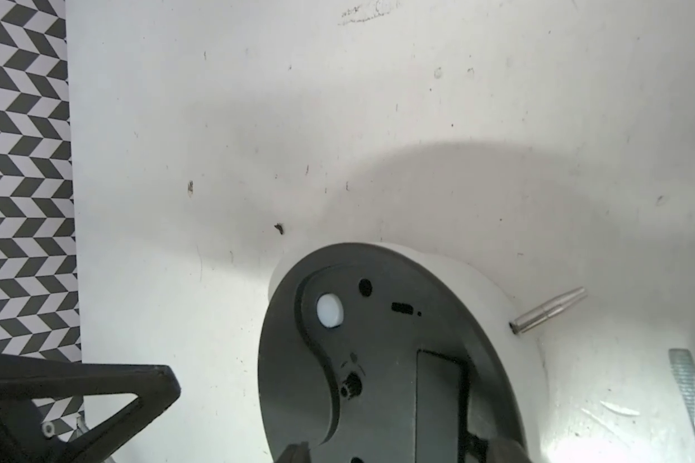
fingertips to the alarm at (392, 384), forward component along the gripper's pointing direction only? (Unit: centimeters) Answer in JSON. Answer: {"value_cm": 2.4}
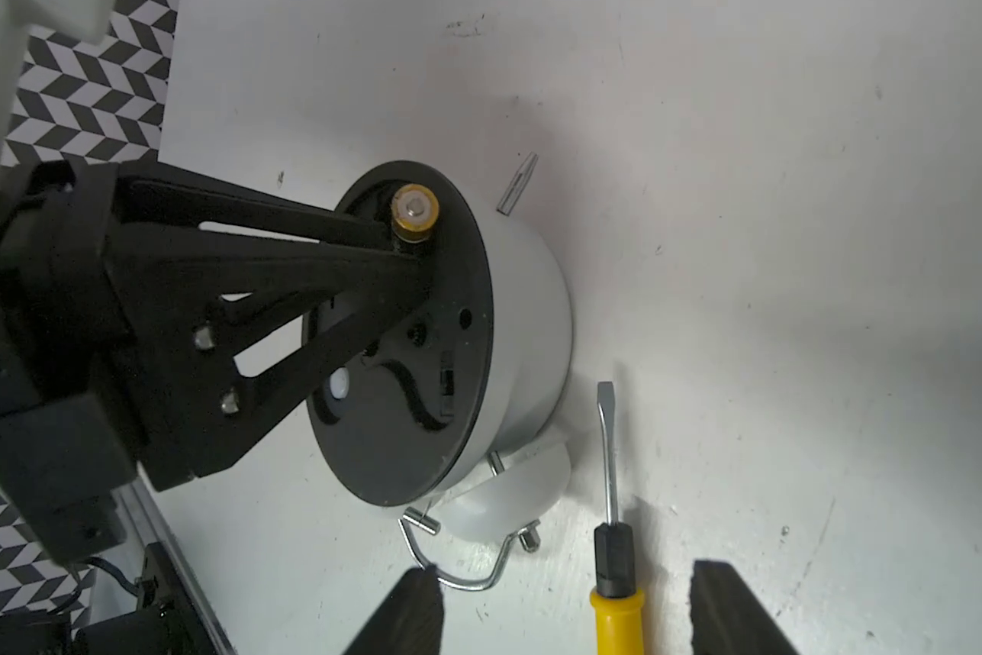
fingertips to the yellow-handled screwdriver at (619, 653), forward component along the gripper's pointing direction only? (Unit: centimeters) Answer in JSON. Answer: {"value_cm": 3.2}
